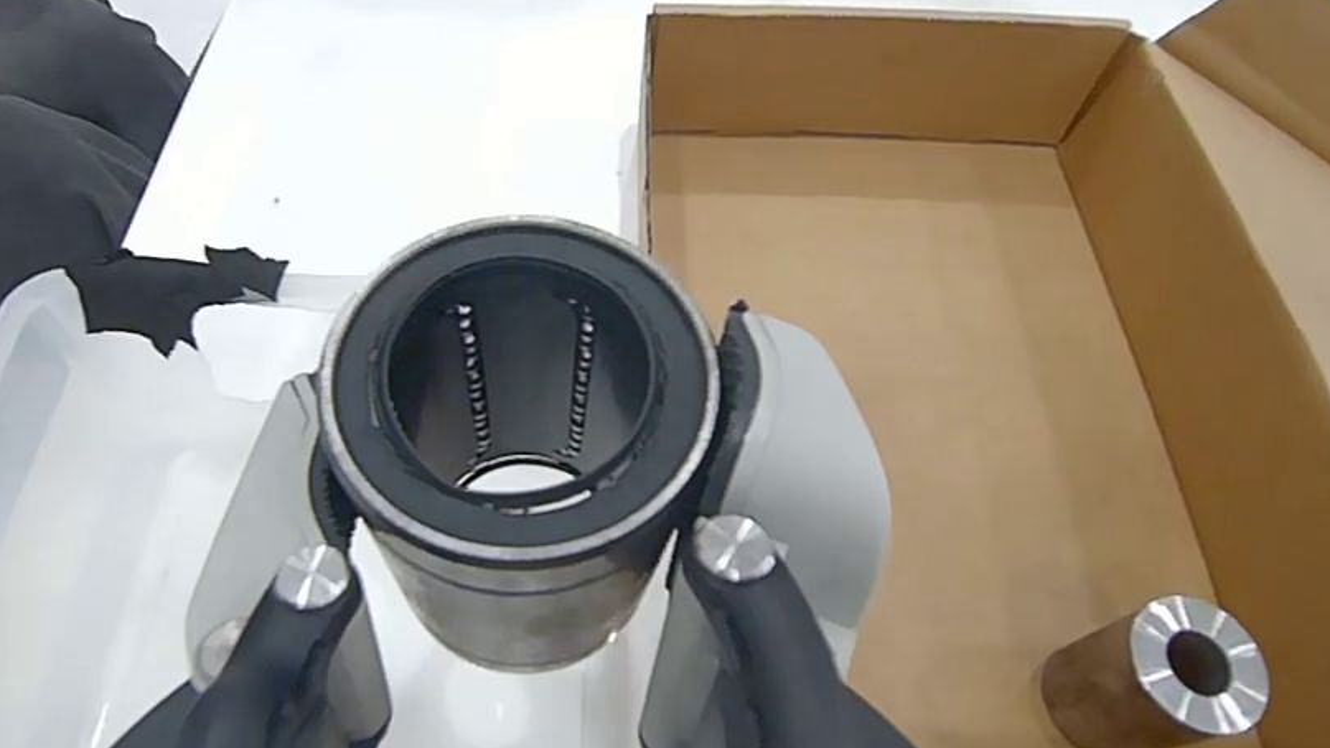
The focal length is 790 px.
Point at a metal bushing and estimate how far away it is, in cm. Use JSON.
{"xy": [1159, 681], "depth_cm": 20.5}
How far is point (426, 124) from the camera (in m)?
0.404
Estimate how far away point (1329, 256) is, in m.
0.290
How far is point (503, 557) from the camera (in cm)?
9.5
